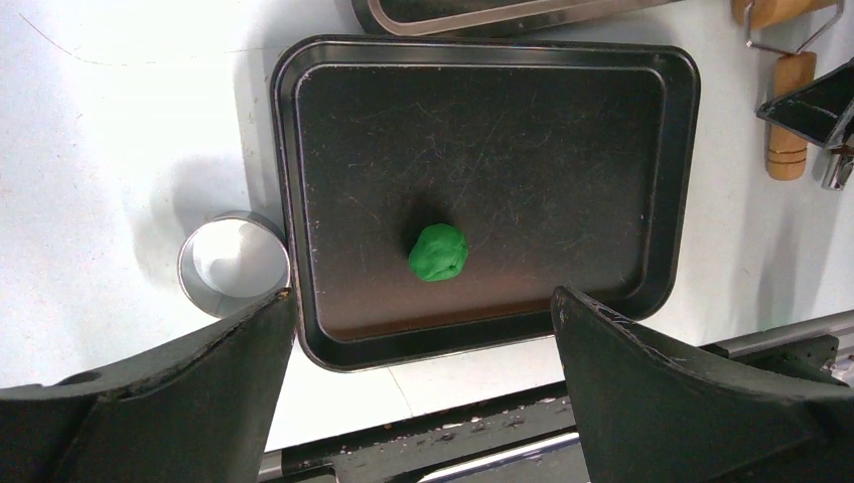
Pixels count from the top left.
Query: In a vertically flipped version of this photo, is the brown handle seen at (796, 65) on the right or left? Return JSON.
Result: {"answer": "right"}
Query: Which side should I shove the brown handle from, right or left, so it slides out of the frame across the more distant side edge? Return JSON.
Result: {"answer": "right"}
